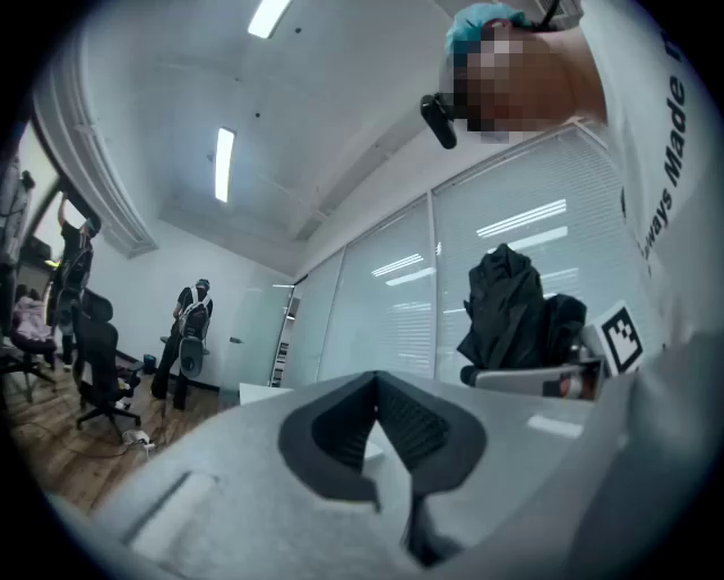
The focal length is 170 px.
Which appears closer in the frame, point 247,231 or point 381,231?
point 381,231

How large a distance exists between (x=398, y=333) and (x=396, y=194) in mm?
1419

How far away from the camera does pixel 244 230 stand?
10.676 feet

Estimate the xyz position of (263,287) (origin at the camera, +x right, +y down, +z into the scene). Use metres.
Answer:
(-2.081, -0.050, 3.221)

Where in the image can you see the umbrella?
(515, 305)

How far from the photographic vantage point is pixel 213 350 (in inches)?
92.09

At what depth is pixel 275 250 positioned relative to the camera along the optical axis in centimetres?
359.2

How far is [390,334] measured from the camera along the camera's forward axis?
1.19 m

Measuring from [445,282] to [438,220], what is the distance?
507mm

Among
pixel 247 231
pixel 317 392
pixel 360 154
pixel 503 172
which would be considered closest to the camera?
pixel 317 392

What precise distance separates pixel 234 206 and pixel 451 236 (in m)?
4.02

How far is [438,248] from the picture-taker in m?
1.09

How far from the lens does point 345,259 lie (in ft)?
6.76

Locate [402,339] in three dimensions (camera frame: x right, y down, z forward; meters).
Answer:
(0.255, 0.333, 1.102)

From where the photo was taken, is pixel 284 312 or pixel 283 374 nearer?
pixel 283 374

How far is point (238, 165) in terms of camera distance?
2017 mm

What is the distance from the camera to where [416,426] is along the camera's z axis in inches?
2.62

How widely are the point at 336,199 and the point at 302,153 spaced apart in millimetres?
977
